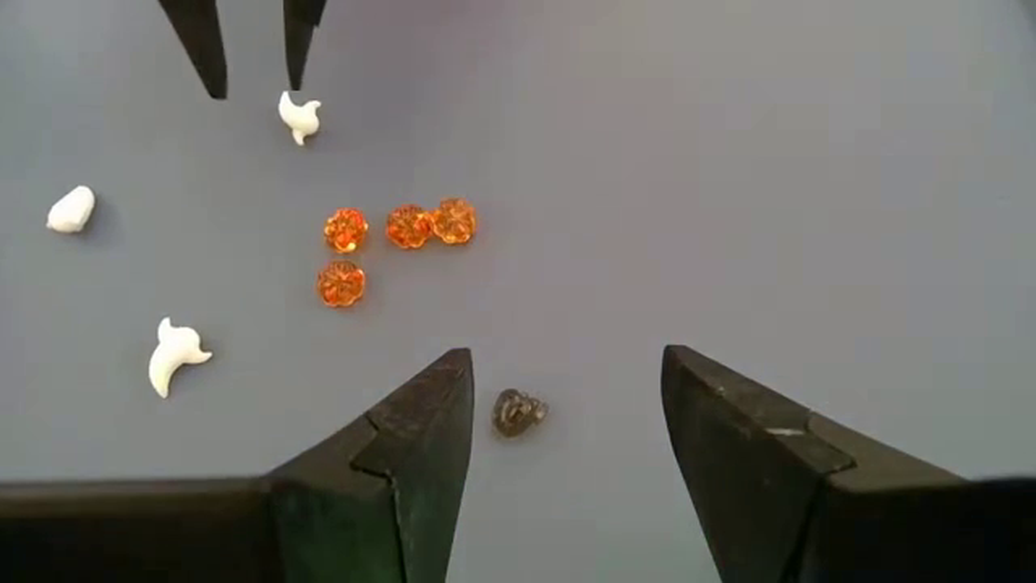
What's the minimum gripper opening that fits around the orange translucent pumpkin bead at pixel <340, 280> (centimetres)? Around 2.3 centimetres, I'd say.
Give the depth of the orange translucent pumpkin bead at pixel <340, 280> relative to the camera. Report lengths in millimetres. I'd estimate 255 millimetres.
